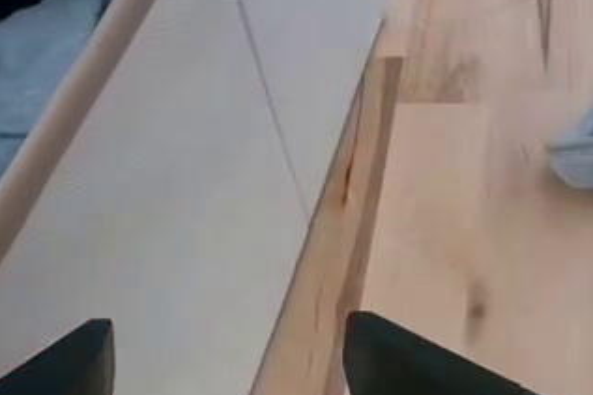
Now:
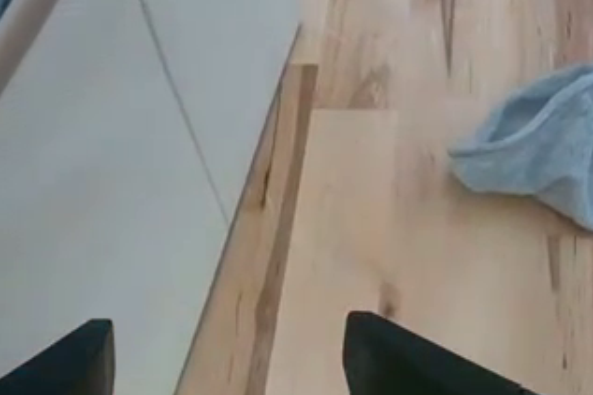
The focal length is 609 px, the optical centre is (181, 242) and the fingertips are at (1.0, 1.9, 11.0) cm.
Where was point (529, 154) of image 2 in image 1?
out of view
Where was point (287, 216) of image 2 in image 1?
[369, 212]
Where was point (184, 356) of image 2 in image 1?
[262, 350]
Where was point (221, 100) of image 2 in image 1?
[307, 93]
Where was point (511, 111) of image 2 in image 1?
out of view
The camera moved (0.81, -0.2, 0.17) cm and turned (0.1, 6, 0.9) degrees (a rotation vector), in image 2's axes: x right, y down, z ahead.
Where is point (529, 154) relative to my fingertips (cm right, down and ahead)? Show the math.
Same point in image 1: out of view, so can't triangulate
Depth ≈ 26.4 cm
Right of the camera ≈ 15.3 cm
Down from the camera ≈ -3.8 cm
Offset = (right, down, depth) - fingertips = (15.3, -3.8, 26.4) - (1.0, 1.9, 11.0) = (14.3, -5.7, 15.4) cm
Would the fingertips close on that exact spot? no
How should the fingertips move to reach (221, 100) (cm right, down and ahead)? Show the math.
Same point in image 1: (307, 93)
Lens distortion: small
With the camera's turn undone = (307, 93) rotated by (-0.1, -6, -0.9) degrees = (239, 95)
Shift in x = 239 - 221 = 18 px
Pixels from centre = 239 - 181 = 58 px
Depth = (focal length · move right - pixels from centre · move ahead) / shift = (609 · 0.81 - 58 · 0.17) / 18 = (493.29 - 9.86) / 18 = 483.43 / 18 = 26.9 cm
Right of the camera = (x - centre x) · depth / focal length = (221 - 181) · 26.9 / 609 = 1.8 cm
Down from the camera = (y - centre y) · depth / focal length = (100 - 242) · 26.9 / 609 = -6.3 cm
Offset = (right, down, depth) - fingertips = (1.8, -6.3, 26.9) - (1.0, 1.9, 11.0) = (0.8, -8.2, 15.9) cm
Would the fingertips close on that exact spot? no
